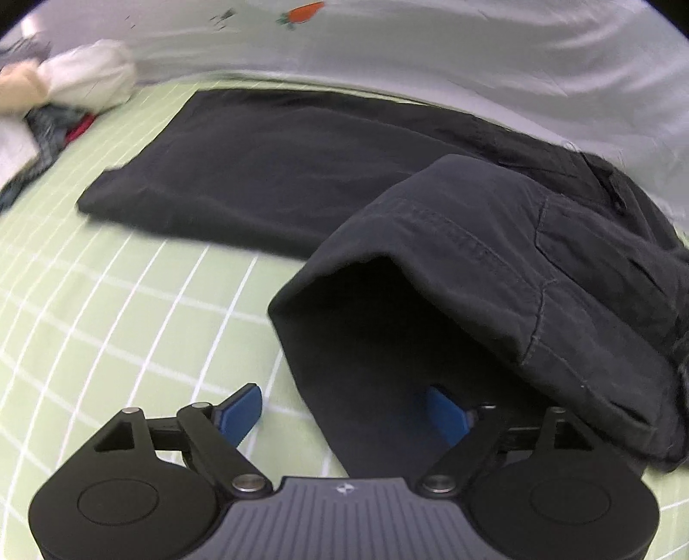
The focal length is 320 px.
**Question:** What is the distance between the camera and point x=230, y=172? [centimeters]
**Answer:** Somewhere near 26.3 centimeters.

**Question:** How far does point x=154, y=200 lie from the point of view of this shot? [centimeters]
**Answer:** The depth is 22.6 centimeters.

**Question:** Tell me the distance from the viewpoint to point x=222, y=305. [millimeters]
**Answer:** Somewhere near 200 millimeters.

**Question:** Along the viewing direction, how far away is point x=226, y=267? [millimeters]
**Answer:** It's about 216 millimeters away.

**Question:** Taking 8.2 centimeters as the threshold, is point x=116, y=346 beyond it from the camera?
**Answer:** yes

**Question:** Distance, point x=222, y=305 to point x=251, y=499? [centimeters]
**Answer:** approx 16.3 centimeters

